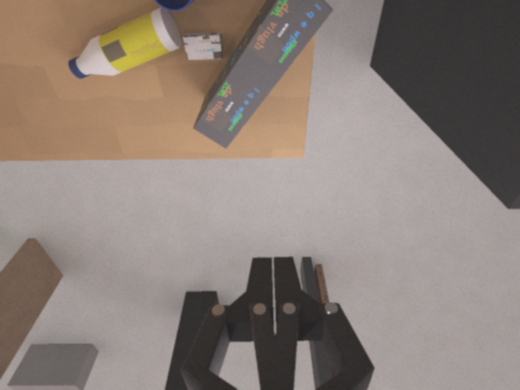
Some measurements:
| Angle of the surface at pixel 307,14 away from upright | 90 degrees |
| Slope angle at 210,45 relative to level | 0 degrees |
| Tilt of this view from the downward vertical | 40 degrees |
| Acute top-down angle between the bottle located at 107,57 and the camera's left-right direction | 20 degrees |
